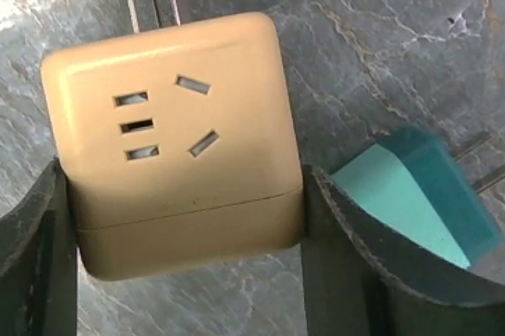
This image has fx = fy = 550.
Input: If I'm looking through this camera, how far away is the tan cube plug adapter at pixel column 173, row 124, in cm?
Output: Roughly 12.5 cm from the viewpoint.
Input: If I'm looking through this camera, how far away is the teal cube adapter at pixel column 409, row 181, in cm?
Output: Roughly 15.7 cm from the viewpoint.
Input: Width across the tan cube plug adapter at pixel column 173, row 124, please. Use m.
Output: Probably around 0.054 m.
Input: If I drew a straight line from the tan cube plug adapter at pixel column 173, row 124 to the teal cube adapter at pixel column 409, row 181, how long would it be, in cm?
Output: I'd say 7.5 cm.
